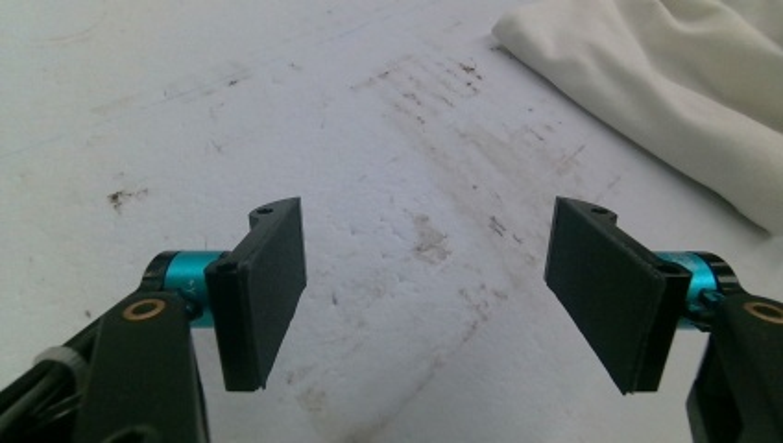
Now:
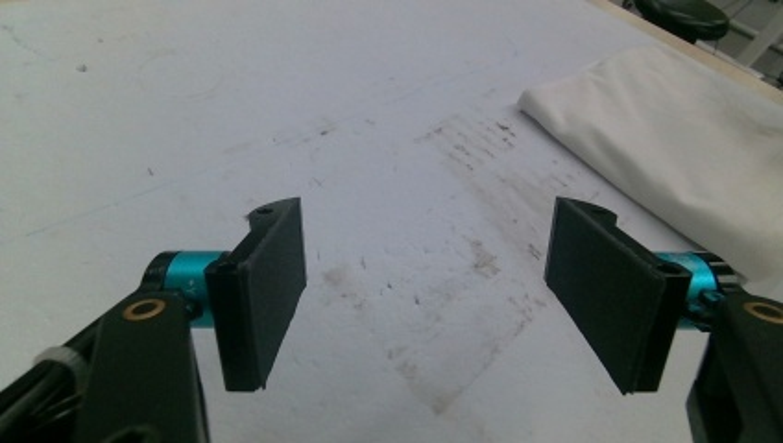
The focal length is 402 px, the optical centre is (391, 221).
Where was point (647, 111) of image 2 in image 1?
[647, 42]
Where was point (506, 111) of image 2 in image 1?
[473, 48]
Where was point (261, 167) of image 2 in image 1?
[141, 129]
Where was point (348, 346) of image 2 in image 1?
hidden
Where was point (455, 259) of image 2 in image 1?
[391, 241]
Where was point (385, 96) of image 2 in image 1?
[318, 34]
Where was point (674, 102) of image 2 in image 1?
[682, 30]
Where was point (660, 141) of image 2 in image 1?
[662, 78]
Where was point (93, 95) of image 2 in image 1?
out of view
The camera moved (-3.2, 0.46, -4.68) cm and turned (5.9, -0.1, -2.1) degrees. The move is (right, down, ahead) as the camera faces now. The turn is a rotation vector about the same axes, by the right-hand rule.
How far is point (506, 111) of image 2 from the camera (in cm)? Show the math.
Same point in image 1: (473, 48)
Lens distortion: small
Without the rotation = (473, 48) rotated by (-5.9, 0.1, 2.1) degrees = (476, 98)
Disparity in x = 476 − 506 = -30 px
Pixels from centre = 476 − 391 = 85 px
Depth = (focal length × move right − pixels from centre × move ahead) / disparity = (402 × (-3.2) − 85 × (-4.68)) / (-30) = (-1286.4 − (-397.8)) / (-30) = -888.6 / (-30) = 29.6 cm
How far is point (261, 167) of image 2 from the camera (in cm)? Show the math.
Same point in image 1: (141, 129)
Lens distortion: small
Without the rotation = (141, 129) rotated by (-5.9, 0.1, 2.1) degrees = (149, 163)
Disparity in x = 149 − 261 = -112 px
Pixels from centre = 149 − 391 = -242 px
Depth = (focal length × move right − pixels from centre × move ahead) / disparity = (402 × (-3.2) − (-242) × (-4.68)) / (-112) = (-1286.4 − 1132.56) / (-112) = -2418.96 / (-112) = 21.6 cm
